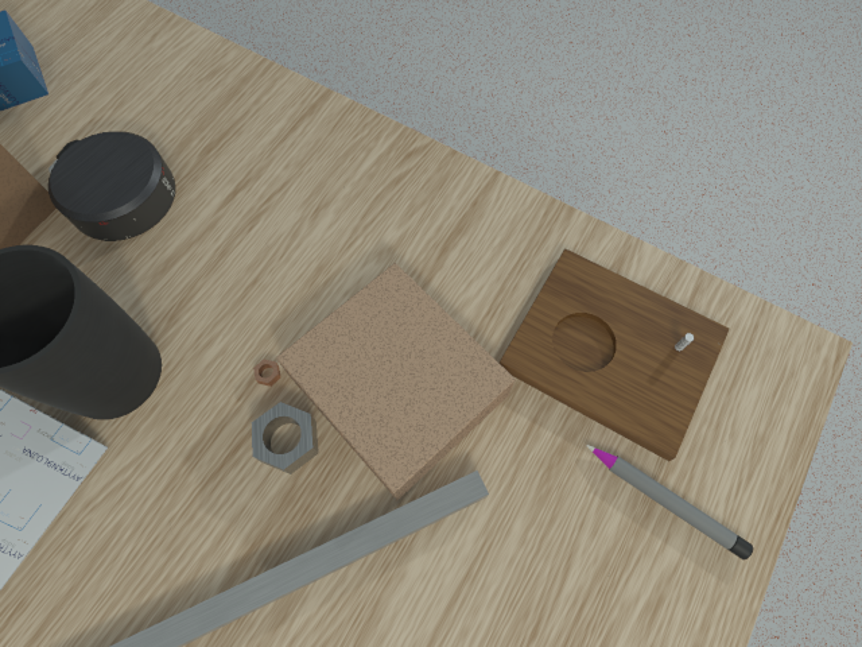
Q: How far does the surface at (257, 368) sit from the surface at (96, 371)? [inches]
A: 4 in.
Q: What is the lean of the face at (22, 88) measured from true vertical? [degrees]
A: 0 degrees.
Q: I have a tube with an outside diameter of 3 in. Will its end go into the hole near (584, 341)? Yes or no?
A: No.
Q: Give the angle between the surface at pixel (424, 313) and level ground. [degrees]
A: 0 degrees.
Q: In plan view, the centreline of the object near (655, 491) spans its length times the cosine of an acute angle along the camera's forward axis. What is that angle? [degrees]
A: 54 degrees.
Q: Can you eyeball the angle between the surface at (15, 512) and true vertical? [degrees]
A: 59 degrees.
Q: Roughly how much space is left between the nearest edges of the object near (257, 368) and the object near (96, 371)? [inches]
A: 3 in.
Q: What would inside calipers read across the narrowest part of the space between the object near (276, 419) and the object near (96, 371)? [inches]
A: 3 in.
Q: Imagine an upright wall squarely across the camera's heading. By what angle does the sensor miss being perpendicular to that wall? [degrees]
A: 23 degrees.
